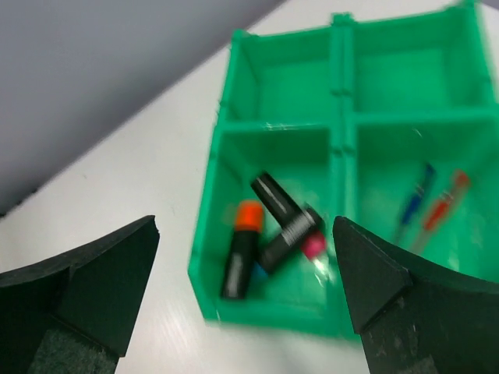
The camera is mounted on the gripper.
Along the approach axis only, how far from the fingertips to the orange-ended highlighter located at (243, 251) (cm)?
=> 5.7 cm
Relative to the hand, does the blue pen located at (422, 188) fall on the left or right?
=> Right
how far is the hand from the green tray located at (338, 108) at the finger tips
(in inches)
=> 6.6 in
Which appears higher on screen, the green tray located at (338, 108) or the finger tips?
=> The green tray located at (338, 108)
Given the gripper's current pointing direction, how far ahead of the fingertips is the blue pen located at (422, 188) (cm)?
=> 10.1 cm
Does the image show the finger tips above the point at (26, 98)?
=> No
